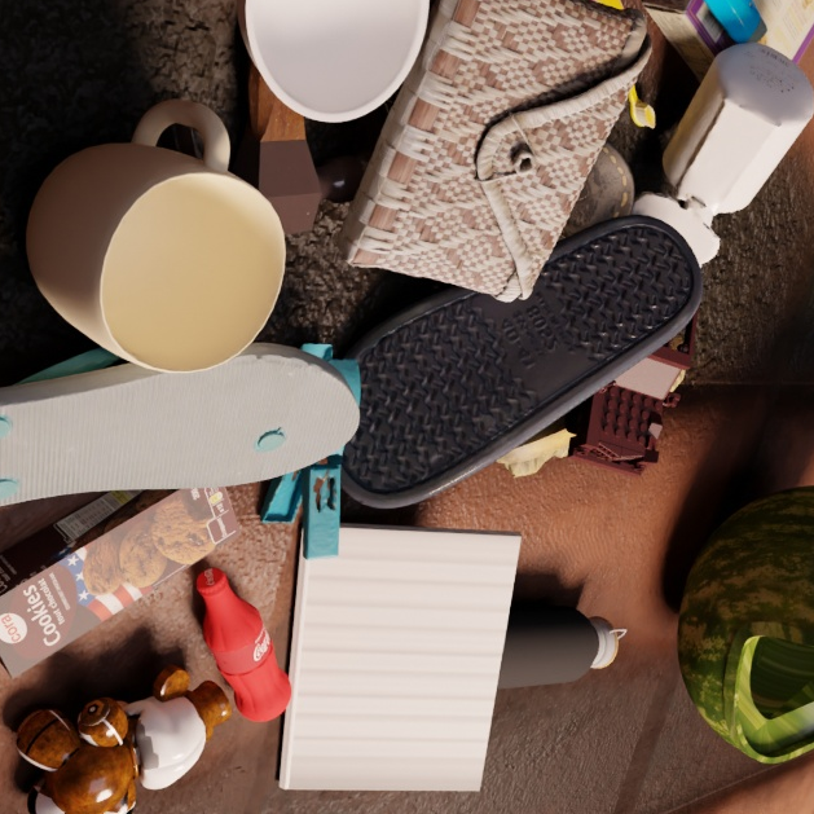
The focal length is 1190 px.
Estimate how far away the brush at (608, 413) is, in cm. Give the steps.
Edge pixels: (500, 465), (690, 335)
Real size across the view ≈ 17.1 cm
Apparent size = √((690 − 500)² + (465 − 335)²) = 230 px
Distance from the camera = focal length × real size ÷ apparent size = 1190 × 17.1 ÷ 230 = 88.5 cm
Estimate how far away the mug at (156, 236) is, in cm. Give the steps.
Edge pixels: (87, 147), (218, 365)
Real size across the view ≈ 11.9 cm
Apparent size = √((218 − 87)² + (365 − 147)²) = 254 px
Distance from the camera = focal length × real size ÷ apparent size = 1190 × 11.9 ÷ 254 = 55.8 cm
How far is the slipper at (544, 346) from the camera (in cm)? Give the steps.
Edge pixels: (343, 460), (697, 259)
Real size across the view ≈ 26.3 cm
Apparent size = √((697 − 343)² + (460 − 259)²) = 407 px
Distance from the camera = focal length × real size ÷ apparent size = 1190 × 26.3 ÷ 407 = 76.9 cm
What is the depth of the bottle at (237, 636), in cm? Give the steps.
Edge pixels: (206, 568), (275, 718)
Real size across the view ≈ 10.2 cm
Apparent size = √((275 − 206)² + (718 − 568)²) = 165 px
Distance from the camera = focal length × real size ÷ apparent size = 1190 × 10.2 ÷ 165 = 73.6 cm
